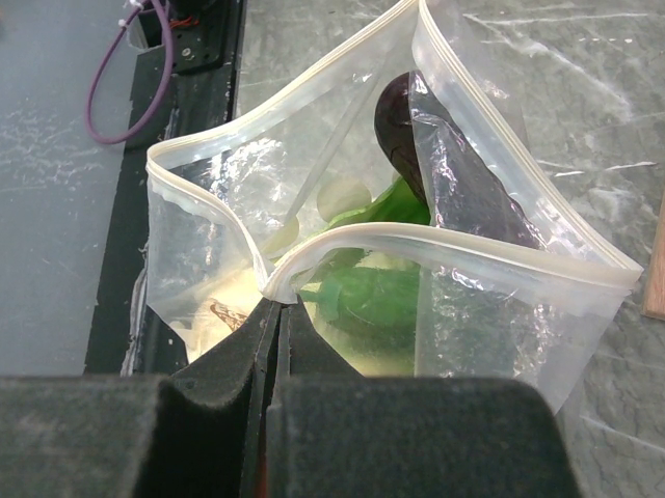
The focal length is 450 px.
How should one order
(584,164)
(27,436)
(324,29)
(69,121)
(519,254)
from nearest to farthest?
(27,436) < (519,254) < (584,164) < (324,29) < (69,121)

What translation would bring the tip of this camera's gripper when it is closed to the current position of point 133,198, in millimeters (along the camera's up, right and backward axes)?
(67, -178, -277)

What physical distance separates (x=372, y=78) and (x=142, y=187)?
1.020 feet

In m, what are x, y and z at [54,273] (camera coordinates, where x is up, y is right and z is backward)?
(-0.024, -0.277, -0.428)

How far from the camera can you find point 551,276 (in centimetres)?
12.5

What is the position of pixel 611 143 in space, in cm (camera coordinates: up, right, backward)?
(7.2, 18.8, -31.8)

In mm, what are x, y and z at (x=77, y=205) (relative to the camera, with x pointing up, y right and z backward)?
(45, -266, -449)

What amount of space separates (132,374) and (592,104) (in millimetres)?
406

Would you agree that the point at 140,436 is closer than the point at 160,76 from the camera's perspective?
Yes

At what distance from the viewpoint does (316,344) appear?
0.098 m

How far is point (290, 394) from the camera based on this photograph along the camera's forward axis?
0.033 metres

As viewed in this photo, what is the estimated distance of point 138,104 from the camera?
1.547 feet

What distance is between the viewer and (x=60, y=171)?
1.562 ft

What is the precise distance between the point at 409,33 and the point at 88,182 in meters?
0.398

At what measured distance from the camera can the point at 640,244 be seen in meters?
0.292

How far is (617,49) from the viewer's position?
340 millimetres

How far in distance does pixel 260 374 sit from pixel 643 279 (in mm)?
284

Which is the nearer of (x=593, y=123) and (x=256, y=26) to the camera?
(x=593, y=123)

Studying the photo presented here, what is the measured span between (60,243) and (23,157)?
15.3 cm

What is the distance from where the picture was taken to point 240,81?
1.456ft

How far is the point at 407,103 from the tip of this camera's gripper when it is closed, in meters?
0.088

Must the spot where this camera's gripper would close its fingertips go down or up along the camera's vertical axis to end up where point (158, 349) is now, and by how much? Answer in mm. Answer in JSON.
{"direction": "down", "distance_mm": 65}

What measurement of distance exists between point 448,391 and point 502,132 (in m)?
0.134

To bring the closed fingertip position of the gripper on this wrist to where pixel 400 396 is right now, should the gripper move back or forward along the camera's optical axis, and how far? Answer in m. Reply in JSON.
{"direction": "back", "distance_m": 0.115}

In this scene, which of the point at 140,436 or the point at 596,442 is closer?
the point at 140,436

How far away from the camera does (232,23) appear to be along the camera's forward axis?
46.9 centimetres

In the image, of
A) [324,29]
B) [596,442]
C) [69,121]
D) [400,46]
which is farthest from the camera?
[69,121]
